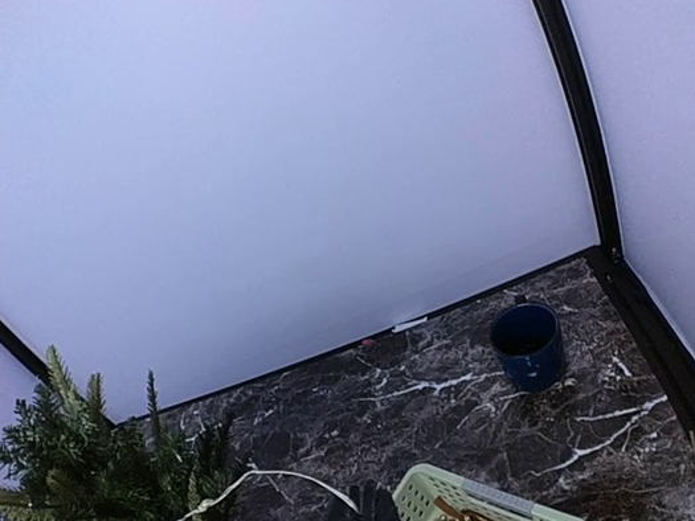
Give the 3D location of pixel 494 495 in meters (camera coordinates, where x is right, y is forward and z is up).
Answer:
(0.140, 0.378, -0.224)

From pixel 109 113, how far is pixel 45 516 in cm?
54.1

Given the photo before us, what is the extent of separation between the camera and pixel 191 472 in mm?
343

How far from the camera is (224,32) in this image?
20.88 inches

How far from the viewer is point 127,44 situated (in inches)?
20.98

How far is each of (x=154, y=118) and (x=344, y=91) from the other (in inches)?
10.87

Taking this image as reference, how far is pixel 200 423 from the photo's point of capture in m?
0.82

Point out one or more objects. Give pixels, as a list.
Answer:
- thin wire (254, 472)

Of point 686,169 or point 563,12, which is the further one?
point 563,12

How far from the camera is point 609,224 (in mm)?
644

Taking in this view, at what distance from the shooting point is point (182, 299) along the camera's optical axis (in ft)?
2.54

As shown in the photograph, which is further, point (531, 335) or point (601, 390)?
point (531, 335)

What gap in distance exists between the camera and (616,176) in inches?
22.62

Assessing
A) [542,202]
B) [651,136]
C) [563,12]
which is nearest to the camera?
[651,136]

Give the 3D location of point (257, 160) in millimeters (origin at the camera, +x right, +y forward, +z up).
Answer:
(-129, 632, 143)

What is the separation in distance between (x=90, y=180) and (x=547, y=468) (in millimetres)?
769

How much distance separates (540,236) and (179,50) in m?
0.61

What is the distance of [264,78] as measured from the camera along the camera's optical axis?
56.7 centimetres
